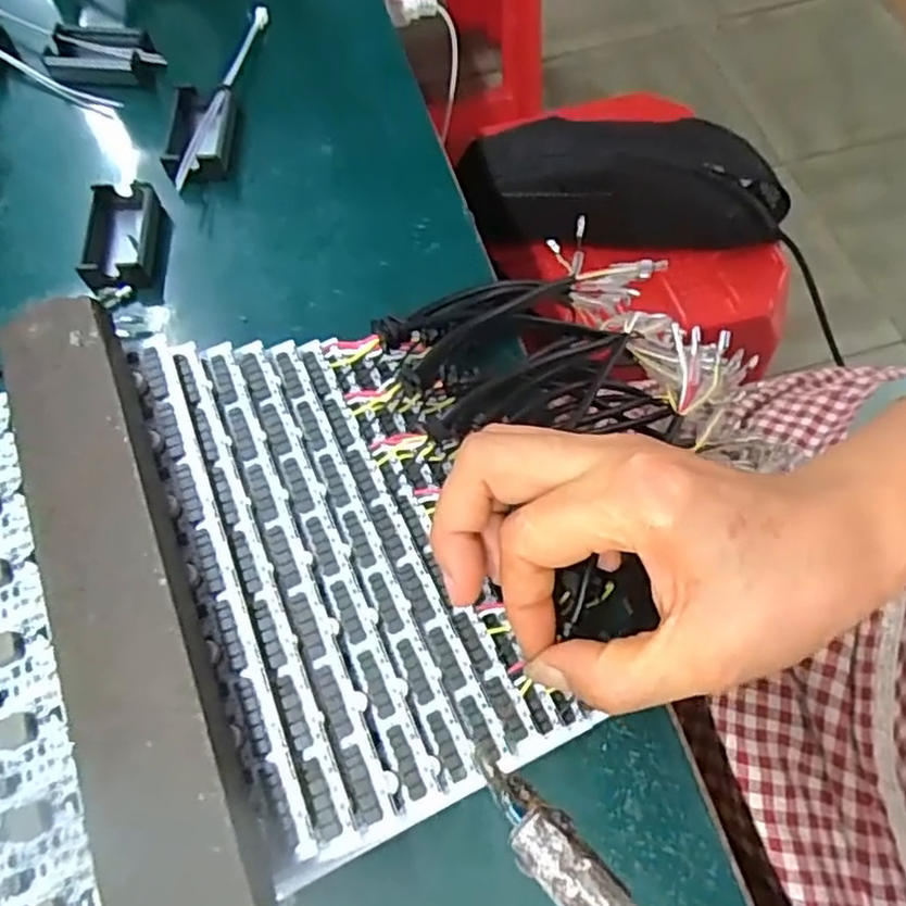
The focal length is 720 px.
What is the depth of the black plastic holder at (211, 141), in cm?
37.1
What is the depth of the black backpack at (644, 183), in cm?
60.9
